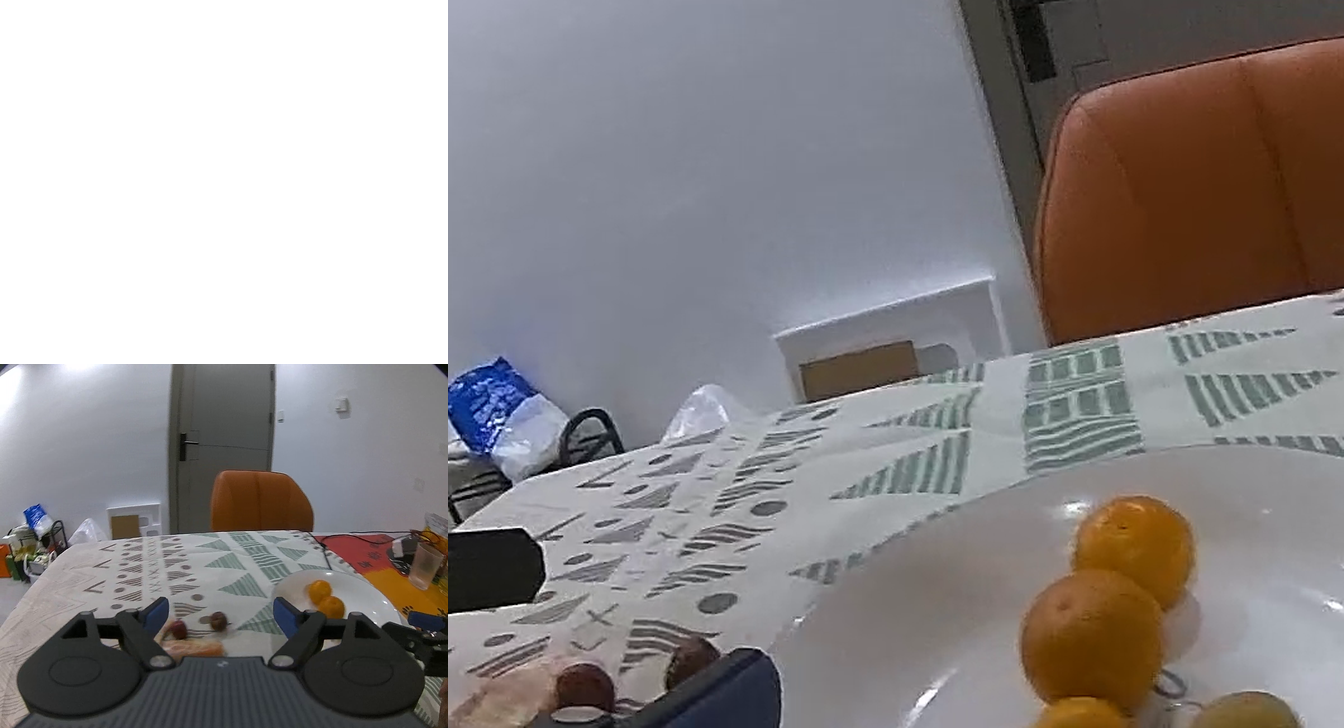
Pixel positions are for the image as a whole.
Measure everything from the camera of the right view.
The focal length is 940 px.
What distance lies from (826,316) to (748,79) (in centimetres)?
51.2

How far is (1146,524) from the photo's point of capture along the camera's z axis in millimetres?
282

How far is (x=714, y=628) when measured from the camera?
386 millimetres

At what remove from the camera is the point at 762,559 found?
0.428 metres

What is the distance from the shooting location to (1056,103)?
1.712 meters

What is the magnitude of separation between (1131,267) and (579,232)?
5.086 ft

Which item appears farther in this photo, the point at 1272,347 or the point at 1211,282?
the point at 1211,282

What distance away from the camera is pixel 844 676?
0.912 feet

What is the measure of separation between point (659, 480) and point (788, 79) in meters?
1.363

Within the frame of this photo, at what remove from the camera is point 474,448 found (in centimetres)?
197.6

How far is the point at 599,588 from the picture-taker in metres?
0.460

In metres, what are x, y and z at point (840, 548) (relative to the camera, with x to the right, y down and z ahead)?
(-0.026, 0.081, 0.416)

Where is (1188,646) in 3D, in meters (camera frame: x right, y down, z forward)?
(0.086, 0.084, 0.264)

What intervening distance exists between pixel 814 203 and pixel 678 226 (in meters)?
0.311

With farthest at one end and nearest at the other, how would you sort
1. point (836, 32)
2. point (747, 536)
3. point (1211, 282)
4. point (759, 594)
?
point (836, 32)
point (1211, 282)
point (747, 536)
point (759, 594)

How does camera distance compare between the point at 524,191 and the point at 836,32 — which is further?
the point at 524,191

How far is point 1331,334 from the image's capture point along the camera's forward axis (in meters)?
0.472
